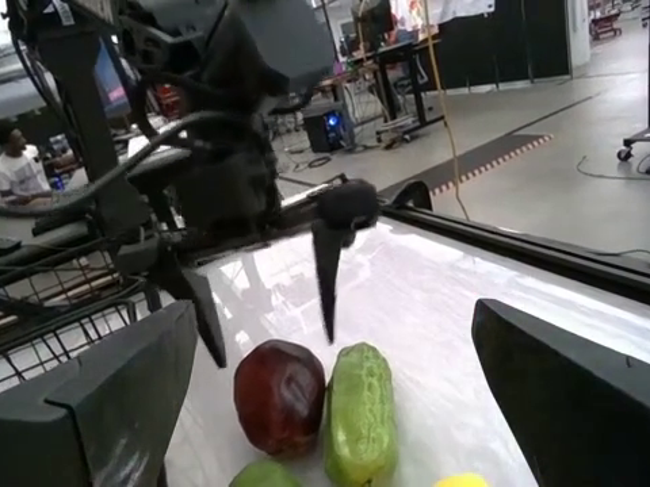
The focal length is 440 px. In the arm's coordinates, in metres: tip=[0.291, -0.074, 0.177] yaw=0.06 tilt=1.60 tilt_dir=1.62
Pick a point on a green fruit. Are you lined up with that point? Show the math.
Green fruit: pixel (360, 406)
Spot straight below the gripper: below the picture
Offset right in the picture ~ -0.008 m
Offset up in the picture ~ 0.128 m
Picture right, in the arm's axes = (cos(yaw), sin(yaw)) = (cos(0.06), sin(0.06)) = (0.998, 0.060)
Picture up, in the arm's axes = (-sin(yaw), cos(yaw)) = (-0.060, 0.998)
Move = offset right * picture right + offset up * picture up = -0.008 * (0.998, 0.060) + 0.128 * (-0.060, 0.998) = (-0.016, 0.127) m
New position = tip + move = (0.291, -0.074) + (-0.016, 0.127) = (0.275, 0.053) m
Distance to move = sqrt((-0.016)**2 + 0.127**2) = 0.128 m
Lined up (within 0.02 m)? 0.128 >= 0.02, so no
